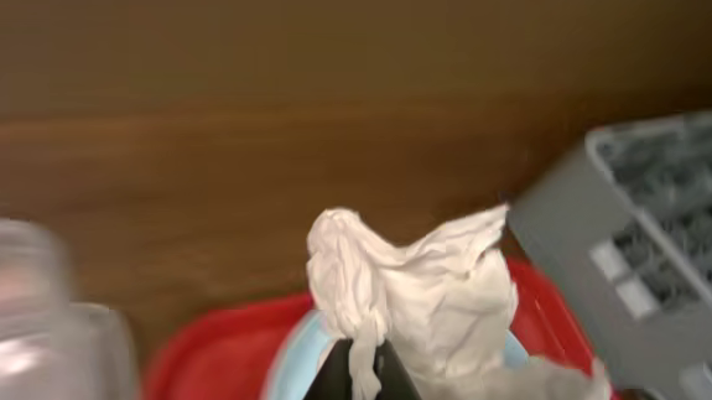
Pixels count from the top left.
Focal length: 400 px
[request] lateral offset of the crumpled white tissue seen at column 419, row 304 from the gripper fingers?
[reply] Right by 0.7 inches
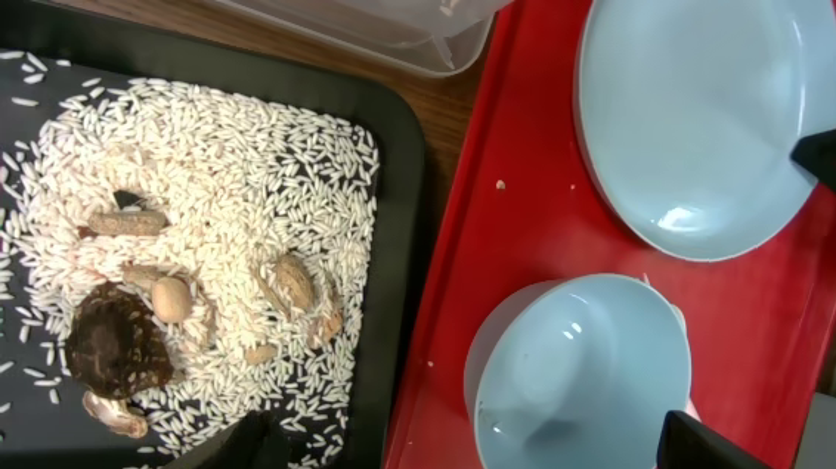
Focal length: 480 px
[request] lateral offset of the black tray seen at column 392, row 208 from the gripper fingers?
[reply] Left by 1.3 inches
